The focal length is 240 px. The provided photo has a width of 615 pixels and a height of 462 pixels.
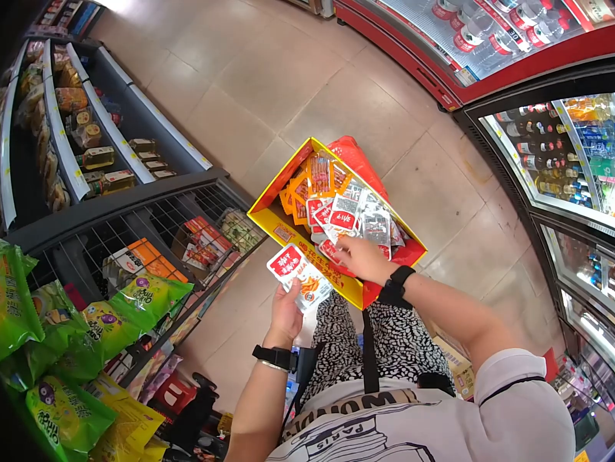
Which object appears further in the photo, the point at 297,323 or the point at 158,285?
the point at 297,323

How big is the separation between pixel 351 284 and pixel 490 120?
34.67 inches

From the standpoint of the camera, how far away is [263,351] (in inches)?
14.08

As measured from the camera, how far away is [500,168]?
2.493 feet

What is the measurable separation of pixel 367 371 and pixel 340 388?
0.180 feet

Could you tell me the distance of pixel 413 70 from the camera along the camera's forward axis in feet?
2.43

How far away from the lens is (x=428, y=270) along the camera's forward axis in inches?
43.71

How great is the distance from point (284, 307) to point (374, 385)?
0.679ft

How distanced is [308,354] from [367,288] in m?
0.25

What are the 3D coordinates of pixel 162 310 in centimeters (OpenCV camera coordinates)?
(-24.3, 12.9, 32.0)

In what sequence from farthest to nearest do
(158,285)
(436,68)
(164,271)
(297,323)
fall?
(436,68)
(164,271)
(297,323)
(158,285)

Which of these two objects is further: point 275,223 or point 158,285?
point 275,223

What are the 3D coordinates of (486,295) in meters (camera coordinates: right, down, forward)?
(1.064, 0.395, 1.077)

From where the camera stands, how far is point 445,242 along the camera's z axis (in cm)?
103.3

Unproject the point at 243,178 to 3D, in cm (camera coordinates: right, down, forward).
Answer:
(-31.3, -25.2, 110.4)

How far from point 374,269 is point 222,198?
72.8 cm

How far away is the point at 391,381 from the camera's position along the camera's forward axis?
12.15 inches

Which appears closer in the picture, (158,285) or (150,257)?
(158,285)

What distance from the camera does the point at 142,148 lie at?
0.83 meters

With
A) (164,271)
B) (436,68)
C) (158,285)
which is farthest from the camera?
(436,68)

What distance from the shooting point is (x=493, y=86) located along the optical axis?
444 millimetres

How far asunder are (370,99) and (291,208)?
0.72 m

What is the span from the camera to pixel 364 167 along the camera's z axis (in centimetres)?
61.7
